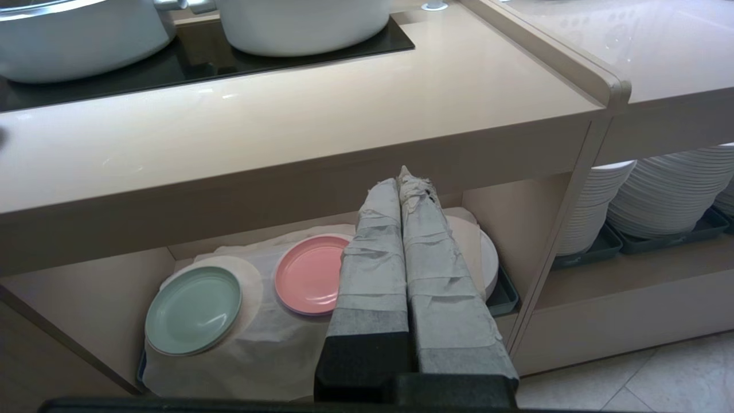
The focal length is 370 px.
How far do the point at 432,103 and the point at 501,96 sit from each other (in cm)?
9.2

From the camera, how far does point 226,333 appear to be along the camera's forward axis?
71.3 cm

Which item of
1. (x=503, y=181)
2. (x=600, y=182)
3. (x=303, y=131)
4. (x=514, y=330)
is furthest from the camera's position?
(x=514, y=330)

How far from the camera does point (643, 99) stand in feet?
1.505

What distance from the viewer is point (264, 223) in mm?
466

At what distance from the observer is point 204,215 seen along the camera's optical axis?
17.30 inches

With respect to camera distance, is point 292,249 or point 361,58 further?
point 292,249

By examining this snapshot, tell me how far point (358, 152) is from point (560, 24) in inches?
20.67

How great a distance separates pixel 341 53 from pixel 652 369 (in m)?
1.230

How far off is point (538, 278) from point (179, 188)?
25.12 inches

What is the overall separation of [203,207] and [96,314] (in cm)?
40.1

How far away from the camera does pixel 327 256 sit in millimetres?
831

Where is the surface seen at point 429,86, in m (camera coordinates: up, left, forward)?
(0.174, -0.087, 0.518)

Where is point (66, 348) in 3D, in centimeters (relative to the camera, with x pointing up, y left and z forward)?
(-21.6, 46.9, 56.8)

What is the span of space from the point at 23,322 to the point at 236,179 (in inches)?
15.42

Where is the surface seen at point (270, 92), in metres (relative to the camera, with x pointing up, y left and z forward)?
(0.174, 0.145, 0.546)

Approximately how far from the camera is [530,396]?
3.407 ft

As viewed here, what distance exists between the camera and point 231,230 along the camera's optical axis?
46.4 centimetres

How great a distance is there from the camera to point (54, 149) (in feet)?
1.557

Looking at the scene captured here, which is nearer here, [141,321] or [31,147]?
[31,147]

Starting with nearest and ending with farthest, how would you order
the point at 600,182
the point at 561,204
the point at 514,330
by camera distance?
the point at 561,204 → the point at 600,182 → the point at 514,330

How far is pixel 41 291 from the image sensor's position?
0.532 meters

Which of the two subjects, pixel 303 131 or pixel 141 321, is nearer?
pixel 303 131
